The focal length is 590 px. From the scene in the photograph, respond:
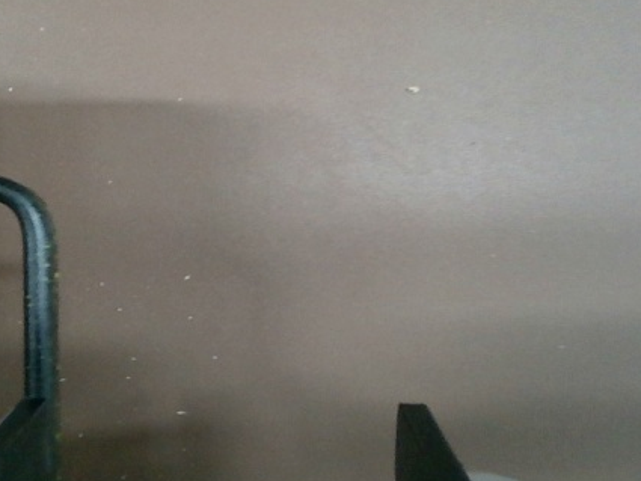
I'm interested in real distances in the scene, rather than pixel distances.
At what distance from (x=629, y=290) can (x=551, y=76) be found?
0.13 metres

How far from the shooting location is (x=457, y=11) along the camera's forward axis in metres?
0.34

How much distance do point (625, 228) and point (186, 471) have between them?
28.4 centimetres

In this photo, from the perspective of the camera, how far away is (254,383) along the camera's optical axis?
0.31 meters

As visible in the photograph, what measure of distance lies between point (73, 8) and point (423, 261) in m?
0.24

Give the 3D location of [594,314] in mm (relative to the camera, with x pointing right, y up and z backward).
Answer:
(157, -42, -353)

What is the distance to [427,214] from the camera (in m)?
0.34

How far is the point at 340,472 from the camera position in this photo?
321 mm

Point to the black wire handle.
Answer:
[36,300]

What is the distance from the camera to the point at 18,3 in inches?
11.48

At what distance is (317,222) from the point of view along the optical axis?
12.68 inches

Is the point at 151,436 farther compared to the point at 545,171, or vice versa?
the point at 545,171

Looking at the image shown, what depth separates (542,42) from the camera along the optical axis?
13.83 inches

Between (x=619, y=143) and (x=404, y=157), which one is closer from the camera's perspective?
(x=404, y=157)

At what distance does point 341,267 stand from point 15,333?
17.5 cm

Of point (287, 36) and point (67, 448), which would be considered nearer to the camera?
point (67, 448)

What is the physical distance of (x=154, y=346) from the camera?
30.3 cm

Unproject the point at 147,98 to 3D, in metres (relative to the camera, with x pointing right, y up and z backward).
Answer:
(-0.094, 0.076, -0.305)
